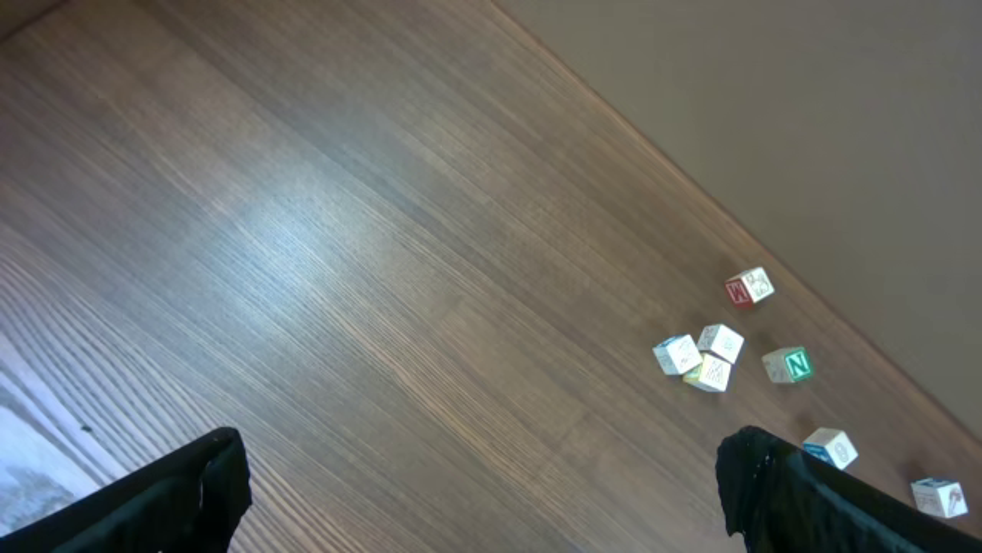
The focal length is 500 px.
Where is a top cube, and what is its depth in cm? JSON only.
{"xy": [748, 286], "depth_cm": 52.6}
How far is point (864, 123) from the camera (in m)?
0.42
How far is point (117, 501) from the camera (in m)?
0.07
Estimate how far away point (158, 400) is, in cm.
41.5
